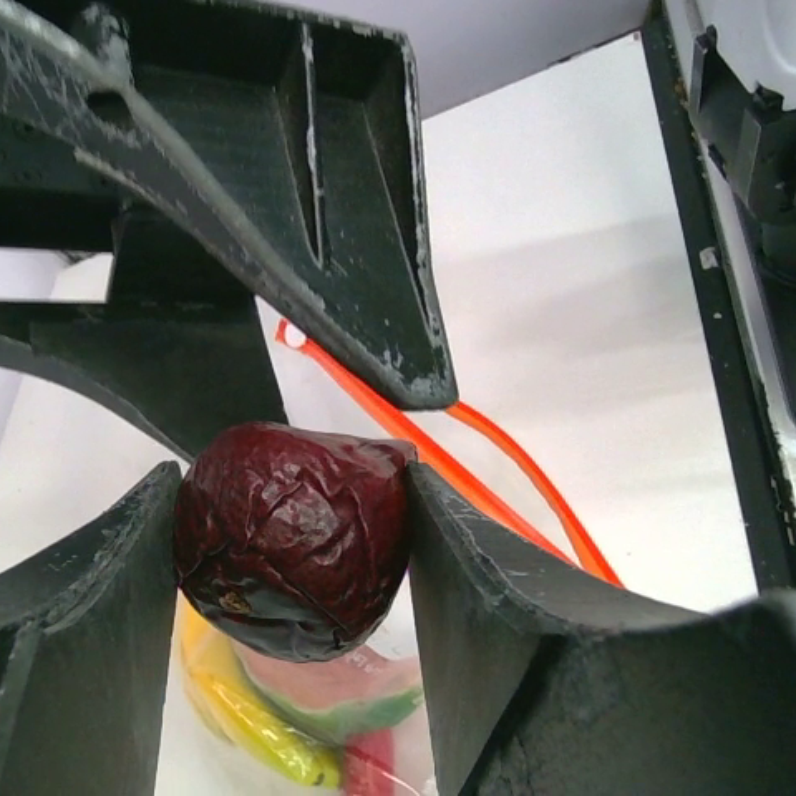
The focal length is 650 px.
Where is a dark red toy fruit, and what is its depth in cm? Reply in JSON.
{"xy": [291, 514], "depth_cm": 11.1}
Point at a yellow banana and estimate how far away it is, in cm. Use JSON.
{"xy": [228, 703], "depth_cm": 35.0}
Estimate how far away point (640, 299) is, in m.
0.402
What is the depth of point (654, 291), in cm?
39.9
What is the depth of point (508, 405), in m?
0.419
